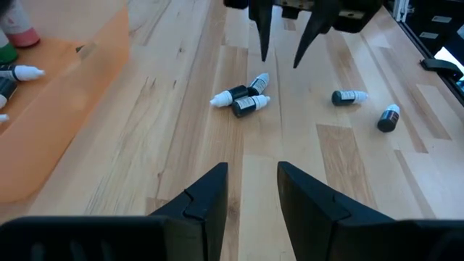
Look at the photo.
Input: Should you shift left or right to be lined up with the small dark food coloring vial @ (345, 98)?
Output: Right, I think.
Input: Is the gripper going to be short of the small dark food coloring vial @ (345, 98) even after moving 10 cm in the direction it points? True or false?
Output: True.
